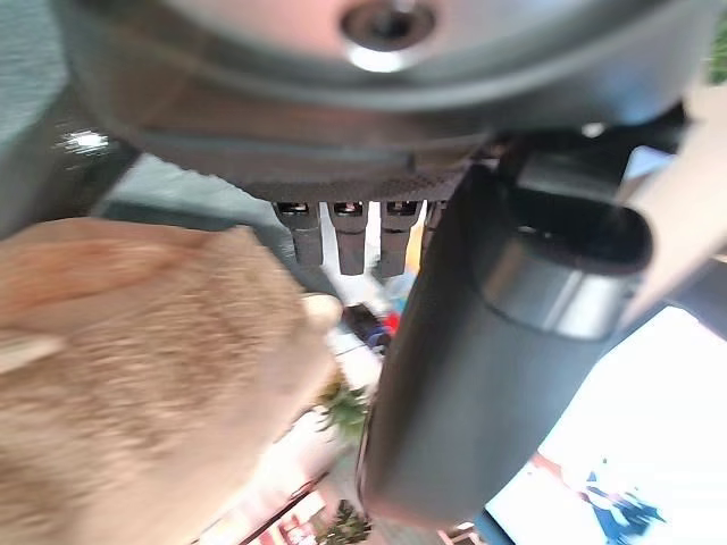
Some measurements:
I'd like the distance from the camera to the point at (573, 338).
0.062 m.
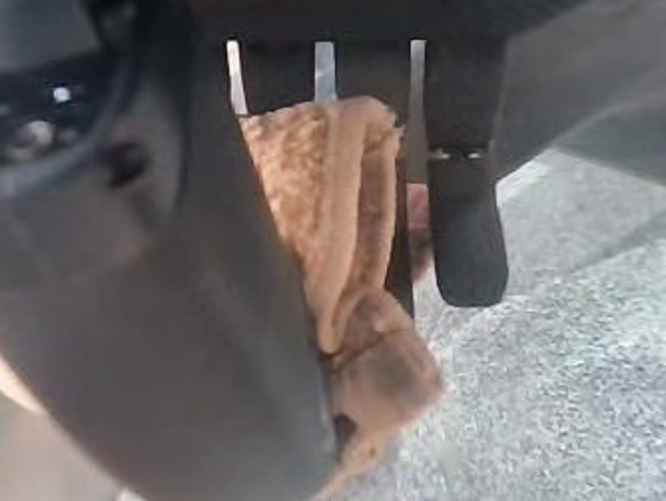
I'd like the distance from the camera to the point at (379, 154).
0.103 m.
